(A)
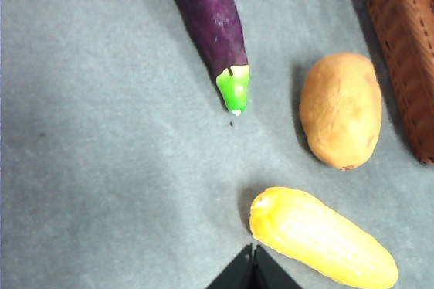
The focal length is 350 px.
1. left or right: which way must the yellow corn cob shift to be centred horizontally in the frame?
left
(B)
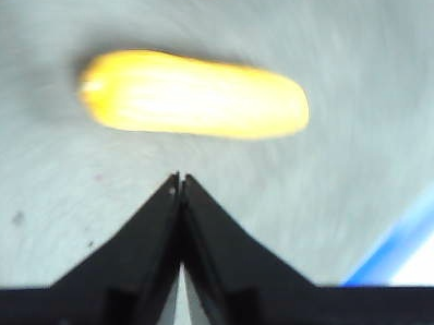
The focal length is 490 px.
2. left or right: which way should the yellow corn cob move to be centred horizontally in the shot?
right
